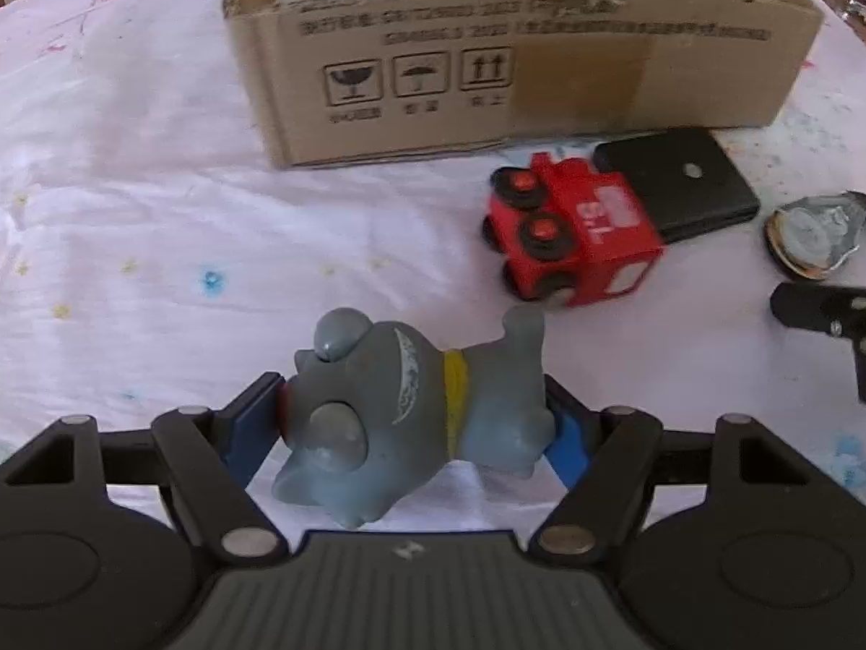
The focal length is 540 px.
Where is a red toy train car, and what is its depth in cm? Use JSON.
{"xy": [573, 231], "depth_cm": 16.6}
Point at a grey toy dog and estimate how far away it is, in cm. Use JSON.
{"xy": [380, 408], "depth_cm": 11.7}
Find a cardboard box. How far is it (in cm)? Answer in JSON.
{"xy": [685, 29], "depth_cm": 17.4}
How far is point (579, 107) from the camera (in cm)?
20.5
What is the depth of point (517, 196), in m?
0.17
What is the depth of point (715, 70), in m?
0.19
